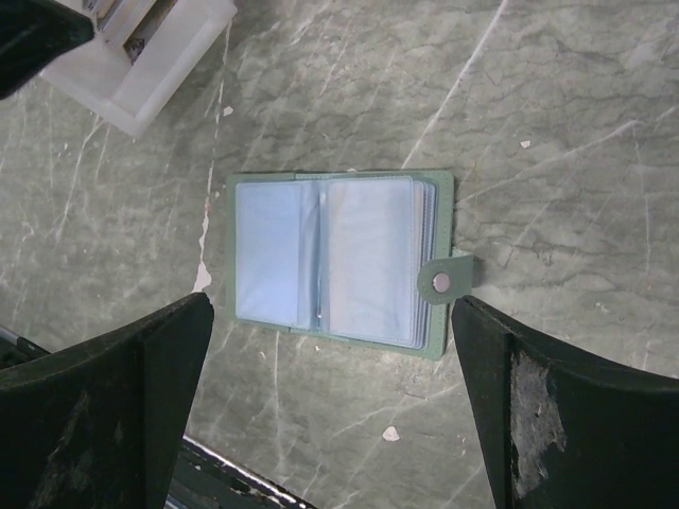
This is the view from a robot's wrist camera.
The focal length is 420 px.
<question>In this image, which is closer: pixel (597,248) or pixel (110,379)?</question>
<answer>pixel (110,379)</answer>
<question>Hey, which is nearer the camera, pixel (329,372) or pixel (555,68)?</question>
<answer>pixel (555,68)</answer>
<question>Verify: pixel (493,23) has smaller depth from the camera than pixel (66,292). True or false?</question>
<answer>true</answer>
<question>Please tell me the depth of pixel (510,491) as seen from the camera. In cm, please.</question>
<answer>9.9</answer>
<question>Give me the direct distance from pixel (510,491) to pixel (110,379). In cm, please.</question>
<answer>9.5</answer>
